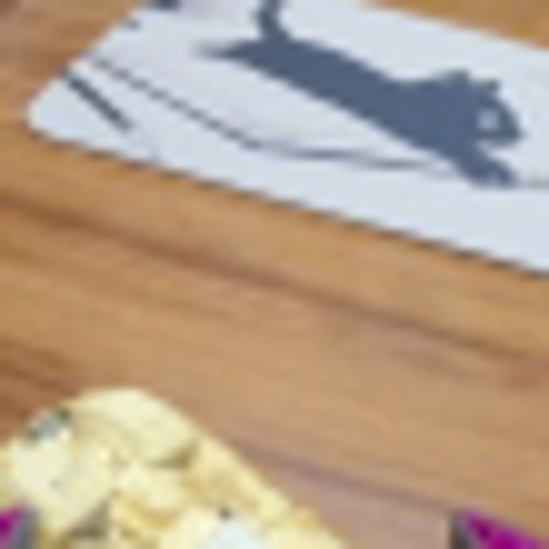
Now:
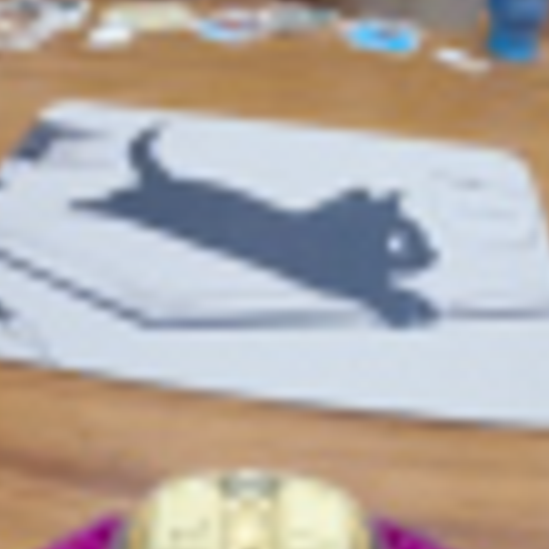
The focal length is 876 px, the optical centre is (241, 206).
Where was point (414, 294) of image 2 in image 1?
[498, 162]
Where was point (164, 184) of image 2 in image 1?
[284, 43]
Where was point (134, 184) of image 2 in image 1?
[256, 39]
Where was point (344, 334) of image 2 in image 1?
[429, 181]
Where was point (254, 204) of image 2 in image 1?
[365, 71]
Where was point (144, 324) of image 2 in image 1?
[250, 146]
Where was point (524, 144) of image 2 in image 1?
out of view
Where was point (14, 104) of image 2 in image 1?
out of view
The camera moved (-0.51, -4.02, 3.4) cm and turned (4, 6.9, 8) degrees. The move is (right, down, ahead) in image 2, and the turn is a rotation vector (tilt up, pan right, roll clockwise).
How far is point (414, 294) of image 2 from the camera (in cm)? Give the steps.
In image 1: (498, 162)
Lens distortion: too large to triangulate
Estimated depth ~ 34.5 cm
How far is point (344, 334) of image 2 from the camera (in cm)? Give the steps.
In image 1: (429, 181)
Lens distortion: small
Corrected for the turn = (429, 181) rotated by (-4, -6.9, -8) degrees = (320, 224)
Parallax in y = 224 - 334 = -110 px
Pixels from centre = 224 - 206 = 18 px
Depth = (focal length * move down - pixels from centre * move ahead) / parallax = (876 * (-4.02) - 18 * 3.4) / (-110) = (-3521.52 - 61.2) / (-110) = -3582.72 / (-110) = 32.6 cm
